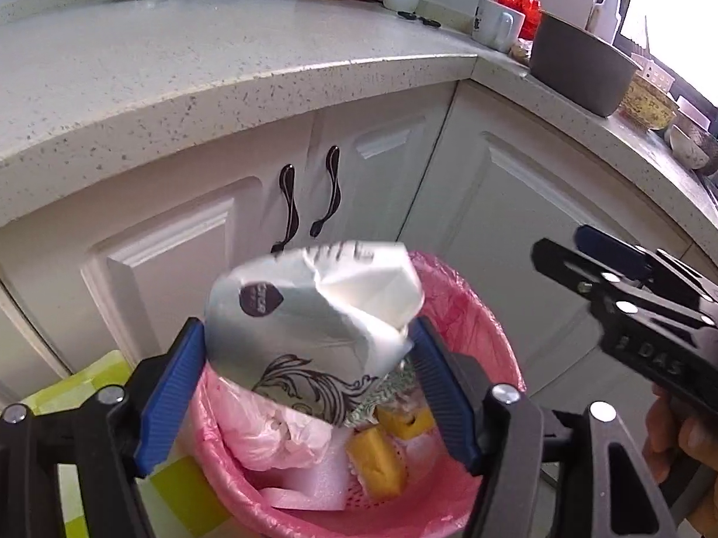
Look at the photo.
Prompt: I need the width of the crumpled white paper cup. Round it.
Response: 7 cm

